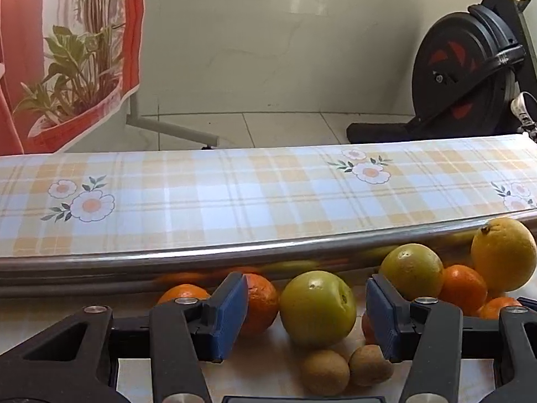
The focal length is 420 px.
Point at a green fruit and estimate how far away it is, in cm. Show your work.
Position in the image: (317, 306)
Opposite edges: (317, 270), (317, 347)
Span in the image = 347 - 270 = 77 px
Real span ~ 4.6 cm
Distance from the camera = focal length * real span / span in the image = 420 * 4.6 / 77 = 25.1 cm
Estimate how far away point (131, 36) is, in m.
0.98
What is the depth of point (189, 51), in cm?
124.0
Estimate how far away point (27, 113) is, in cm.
68.3
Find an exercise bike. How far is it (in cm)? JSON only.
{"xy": [476, 81], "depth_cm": 109.6}
